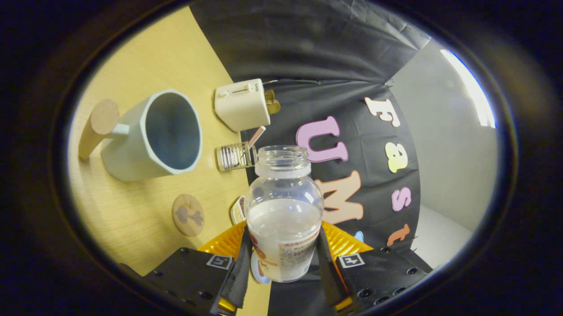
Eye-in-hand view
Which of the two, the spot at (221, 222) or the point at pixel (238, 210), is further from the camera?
point at pixel (238, 210)
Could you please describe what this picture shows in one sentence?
A fisheye view shows a gripper in front of a clear bottle with whitish contents, with a blue-grey cup and other small items on a pale wooden surface and colourful letters on a black sheet.
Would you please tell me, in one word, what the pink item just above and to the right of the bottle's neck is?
Letter
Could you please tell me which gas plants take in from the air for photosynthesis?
Plants take in carbon dioxide for photosynthesis.
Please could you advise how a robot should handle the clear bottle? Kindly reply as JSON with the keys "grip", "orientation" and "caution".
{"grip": "hold the body gently but firmly from both sides", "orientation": "keep it upright", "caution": "move slowly to avoid spilling the contents"}
